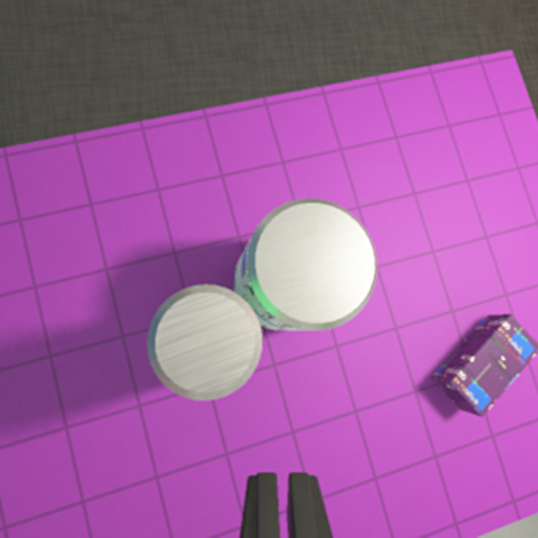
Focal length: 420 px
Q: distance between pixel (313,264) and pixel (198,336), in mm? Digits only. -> 76
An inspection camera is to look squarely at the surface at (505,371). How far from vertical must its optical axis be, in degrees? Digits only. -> 0
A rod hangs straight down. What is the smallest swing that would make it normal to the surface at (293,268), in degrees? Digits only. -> 0
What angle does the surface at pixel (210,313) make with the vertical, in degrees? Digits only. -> 90
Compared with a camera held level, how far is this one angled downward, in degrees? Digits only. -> 78
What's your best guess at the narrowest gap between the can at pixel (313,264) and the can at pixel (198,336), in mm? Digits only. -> 8
